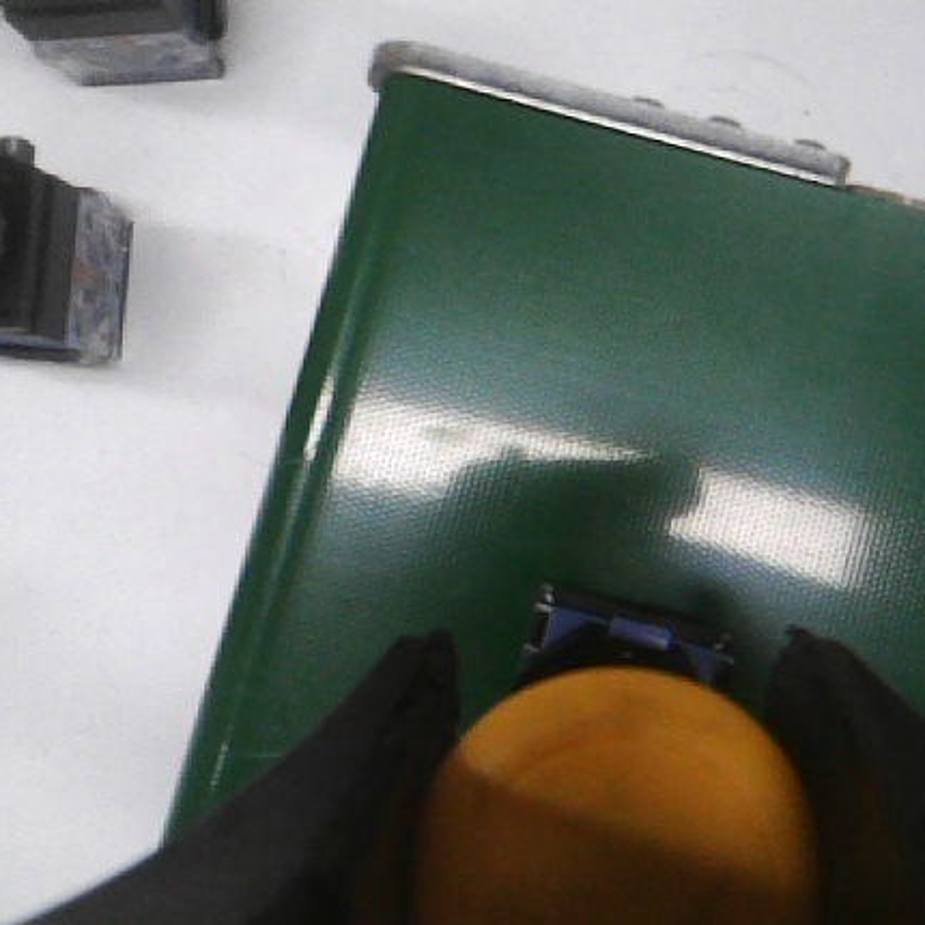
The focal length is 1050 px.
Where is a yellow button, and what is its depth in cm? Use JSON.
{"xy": [614, 852], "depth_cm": 9.6}
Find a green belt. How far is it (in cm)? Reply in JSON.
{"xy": [891, 431], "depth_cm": 17.0}
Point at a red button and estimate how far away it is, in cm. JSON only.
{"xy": [1, 226], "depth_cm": 18.9}
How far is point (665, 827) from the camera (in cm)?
9.7
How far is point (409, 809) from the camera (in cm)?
10.3
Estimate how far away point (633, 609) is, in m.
0.144
